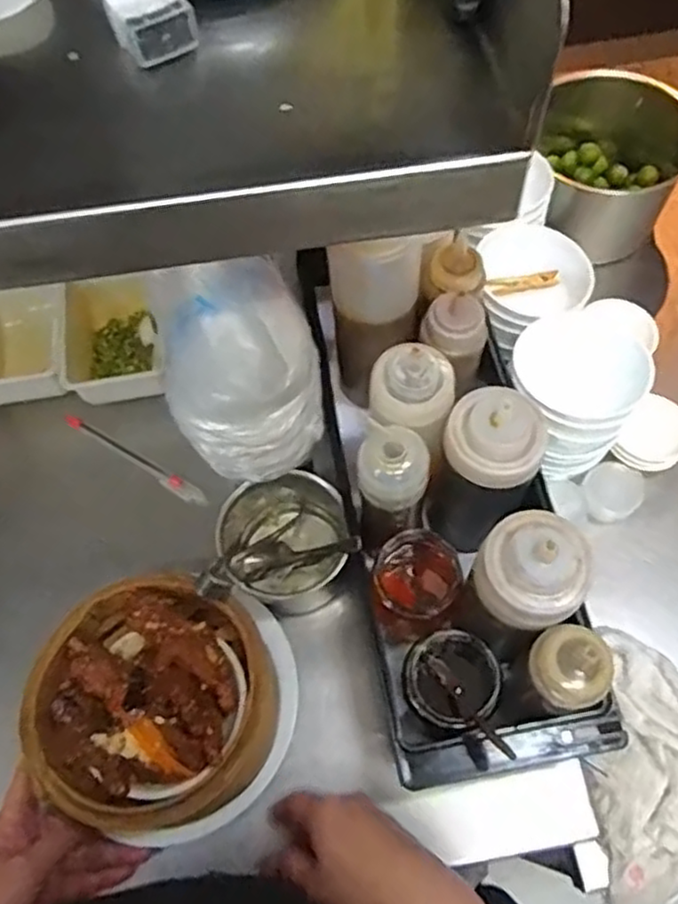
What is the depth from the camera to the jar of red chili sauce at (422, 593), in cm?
54.0
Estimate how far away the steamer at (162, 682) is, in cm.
49.6
